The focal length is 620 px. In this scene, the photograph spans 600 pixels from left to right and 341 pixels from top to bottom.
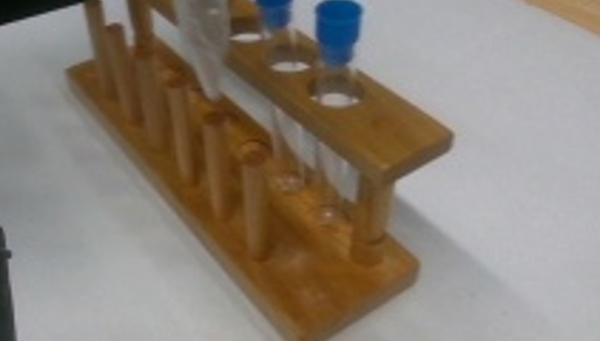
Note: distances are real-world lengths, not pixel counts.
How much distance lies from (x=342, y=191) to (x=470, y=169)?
100mm

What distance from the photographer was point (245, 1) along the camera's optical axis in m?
0.300

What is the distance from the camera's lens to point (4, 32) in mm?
444

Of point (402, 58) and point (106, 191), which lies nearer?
point (106, 191)

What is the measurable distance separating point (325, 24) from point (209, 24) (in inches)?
1.67

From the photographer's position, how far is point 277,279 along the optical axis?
264 millimetres

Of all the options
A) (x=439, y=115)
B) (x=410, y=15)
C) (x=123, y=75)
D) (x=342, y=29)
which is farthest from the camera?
(x=410, y=15)

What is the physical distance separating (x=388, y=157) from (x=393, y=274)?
0.072 m

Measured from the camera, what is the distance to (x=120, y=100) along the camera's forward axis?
1.164ft

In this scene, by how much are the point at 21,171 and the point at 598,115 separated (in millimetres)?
337

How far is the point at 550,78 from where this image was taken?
1.364 ft

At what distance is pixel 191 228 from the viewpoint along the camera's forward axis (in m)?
0.300

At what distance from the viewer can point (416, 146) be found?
0.222 m

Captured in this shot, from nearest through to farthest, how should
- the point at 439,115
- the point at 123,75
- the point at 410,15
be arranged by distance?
the point at 123,75, the point at 439,115, the point at 410,15

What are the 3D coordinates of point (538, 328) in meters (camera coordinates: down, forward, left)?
(0.068, 0.268, -0.101)

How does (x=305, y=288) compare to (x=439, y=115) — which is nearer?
(x=305, y=288)

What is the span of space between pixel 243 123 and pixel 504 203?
14.4 cm

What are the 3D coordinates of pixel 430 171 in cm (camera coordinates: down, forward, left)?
(0.1, 34.2, -7.0)

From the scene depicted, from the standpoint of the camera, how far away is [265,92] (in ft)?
0.839

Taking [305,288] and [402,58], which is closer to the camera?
[305,288]

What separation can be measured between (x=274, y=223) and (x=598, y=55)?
10.96 inches

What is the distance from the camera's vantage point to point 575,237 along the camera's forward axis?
0.310m

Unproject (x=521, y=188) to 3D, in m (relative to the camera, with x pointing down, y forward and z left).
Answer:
(0.010, 0.335, -0.116)
